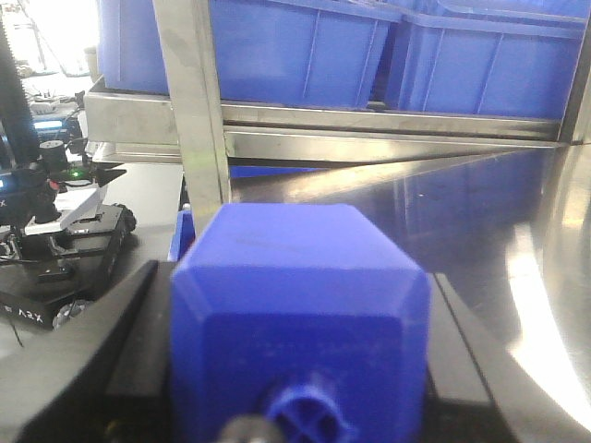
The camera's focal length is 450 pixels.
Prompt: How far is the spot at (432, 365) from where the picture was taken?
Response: 76 millimeters, roughly.

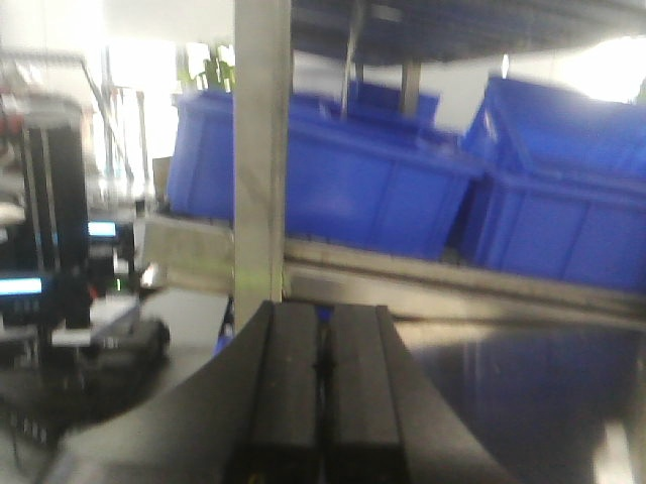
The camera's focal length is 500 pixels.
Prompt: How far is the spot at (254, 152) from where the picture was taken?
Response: 597 millimeters, roughly.

